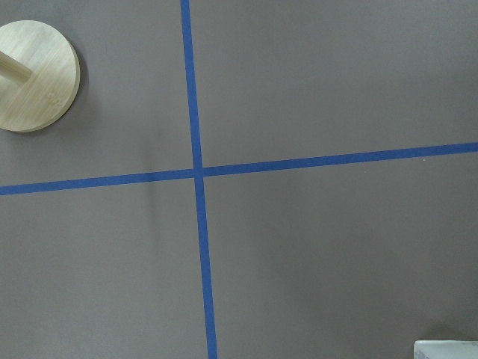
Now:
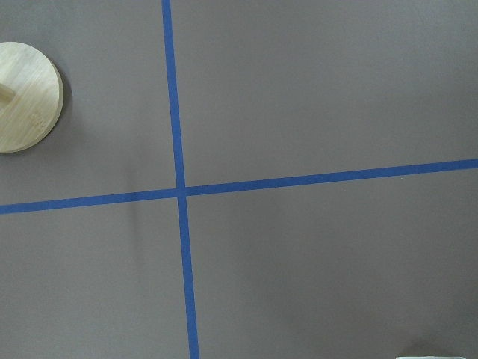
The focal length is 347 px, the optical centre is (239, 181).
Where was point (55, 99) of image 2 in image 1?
[72, 78]
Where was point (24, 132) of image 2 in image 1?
[41, 111]
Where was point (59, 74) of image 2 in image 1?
[75, 53]
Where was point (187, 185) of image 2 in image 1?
[204, 165]
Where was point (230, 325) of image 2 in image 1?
[247, 307]
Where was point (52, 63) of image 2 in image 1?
[69, 41]
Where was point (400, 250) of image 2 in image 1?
[421, 233]
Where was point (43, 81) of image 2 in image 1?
[60, 60]
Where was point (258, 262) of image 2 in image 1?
[276, 244]
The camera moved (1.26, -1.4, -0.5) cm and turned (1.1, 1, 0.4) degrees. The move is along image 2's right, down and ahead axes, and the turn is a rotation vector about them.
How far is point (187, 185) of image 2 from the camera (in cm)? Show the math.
In image 1: (204, 165)
Lens distortion: small
With the camera's turn undone = (204, 165) rotated by (-1.1, -1, -0.4) degrees = (198, 172)
Parallax in y = 172 - 185 = -13 px
Pixels from centre = 172 - 181 = -9 px
Depth = (focal length × move down - pixels from centre × move ahead) / parallax = (347 × (-1.4) - (-9) × (-0.5)) / (-13) = (-485.8 - 4.5) / (-13) = -490.3 / (-13) = 37.7 cm
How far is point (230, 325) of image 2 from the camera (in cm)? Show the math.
In image 1: (247, 307)
Lens distortion: small
With the camera's turn undone = (247, 307) rotated by (-1.1, -1, -0.4) degrees = (242, 315)
Parallax in x = 242 - 230 = 12 px
Pixels from centre = 242 - 239 = 3 px
Depth = (focal length × move right - pixels from centre × move ahead) / parallax = (347 × 1.26 - 3 × (-0.5)) / 12 = (437.22 - (-1.5)) / 12 = 438.72 / 12 = 36.6 cm
